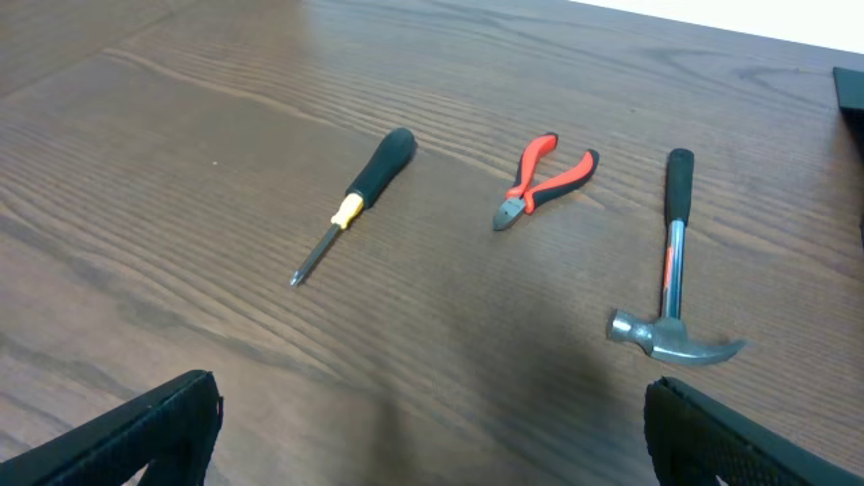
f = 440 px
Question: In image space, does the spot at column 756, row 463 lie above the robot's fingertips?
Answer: No.

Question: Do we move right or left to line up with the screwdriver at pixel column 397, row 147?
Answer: That's left.

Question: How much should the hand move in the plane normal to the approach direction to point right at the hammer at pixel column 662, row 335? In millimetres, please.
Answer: You'd move 119 mm to the right and 71 mm down.

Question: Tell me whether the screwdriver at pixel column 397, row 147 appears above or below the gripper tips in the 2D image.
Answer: In the 2D image, the screwdriver at pixel column 397, row 147 is above the gripper tips.

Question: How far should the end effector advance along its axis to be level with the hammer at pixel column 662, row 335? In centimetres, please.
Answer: That'd be 11.3 cm.

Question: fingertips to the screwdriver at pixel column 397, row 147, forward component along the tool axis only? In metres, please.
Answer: Still 0.247 m.

